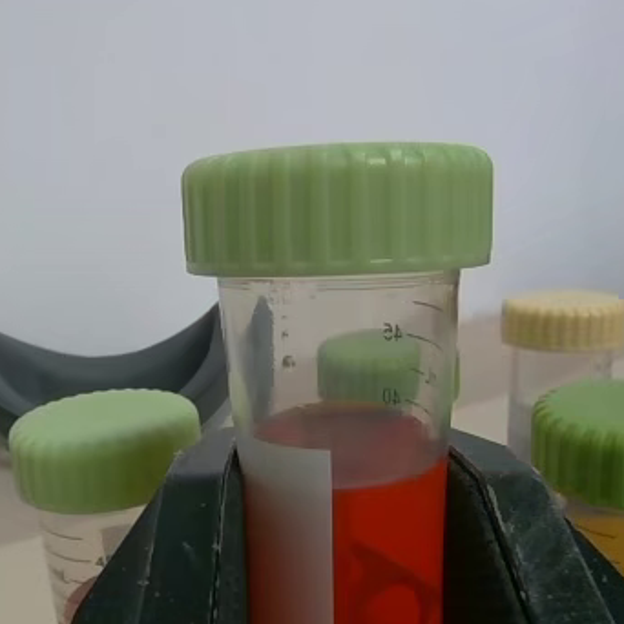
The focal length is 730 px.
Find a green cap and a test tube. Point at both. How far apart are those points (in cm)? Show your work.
Green cap: pixel (334, 208), depth ~ 6.4 cm
Test tube: pixel (338, 245), depth ~ 6.5 cm
Offset in the image plane ~ 0.3 cm
Depth offset = 6.5 - 6.4 = 0.1 cm
Total distance = sqrt(offset in the image plane**2 + depth offset**2) = sqrt(0.3**2 + 0.1**2) = 0.3 cm
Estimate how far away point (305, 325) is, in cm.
7.1
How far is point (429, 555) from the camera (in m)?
0.078
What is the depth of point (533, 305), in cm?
20.7
